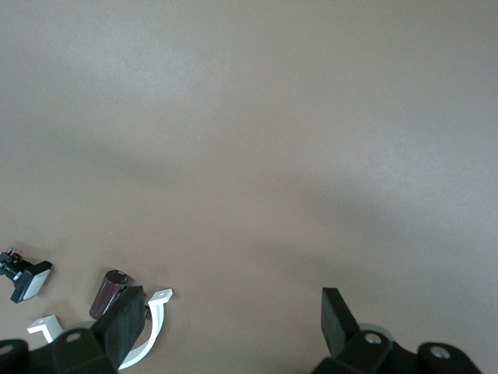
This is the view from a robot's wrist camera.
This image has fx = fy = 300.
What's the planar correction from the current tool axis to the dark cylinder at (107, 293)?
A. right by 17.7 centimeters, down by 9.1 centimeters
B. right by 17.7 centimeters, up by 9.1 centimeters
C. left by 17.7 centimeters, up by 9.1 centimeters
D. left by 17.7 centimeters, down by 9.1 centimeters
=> D
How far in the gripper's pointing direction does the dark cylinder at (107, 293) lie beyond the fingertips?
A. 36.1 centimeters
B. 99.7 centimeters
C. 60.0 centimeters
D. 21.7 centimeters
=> D
